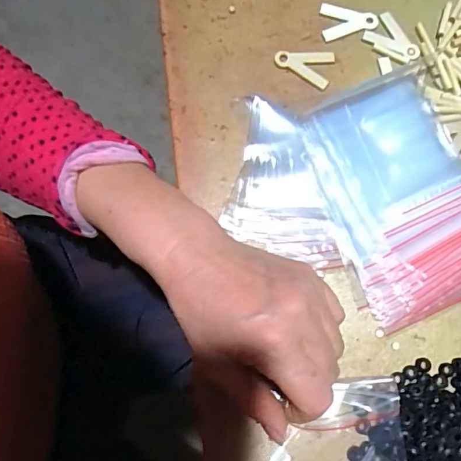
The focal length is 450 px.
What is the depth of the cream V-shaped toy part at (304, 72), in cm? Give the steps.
Edge pixels: (274, 63), (327, 80)
Real span ≈ 4.2 cm
Span in the image = √((327 - 274)² + (80 - 63)²) = 56 px
Depth = focal length × real span / span in the image = 450 × 4.2 / 56 = 33.8 cm
